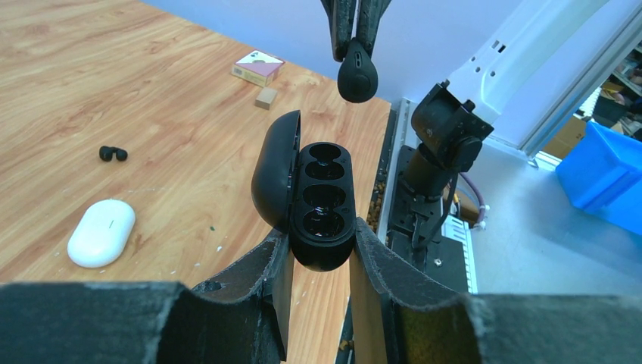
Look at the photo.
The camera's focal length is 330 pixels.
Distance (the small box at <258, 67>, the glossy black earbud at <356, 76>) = 19.9 in
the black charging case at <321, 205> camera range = 5.2 in
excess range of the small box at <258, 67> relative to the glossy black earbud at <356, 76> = 18.1 in
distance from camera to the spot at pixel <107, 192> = 12.9 in
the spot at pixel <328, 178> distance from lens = 5.5 in
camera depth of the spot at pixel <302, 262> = 4.6 in
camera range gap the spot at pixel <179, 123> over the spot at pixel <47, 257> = 6.7 in
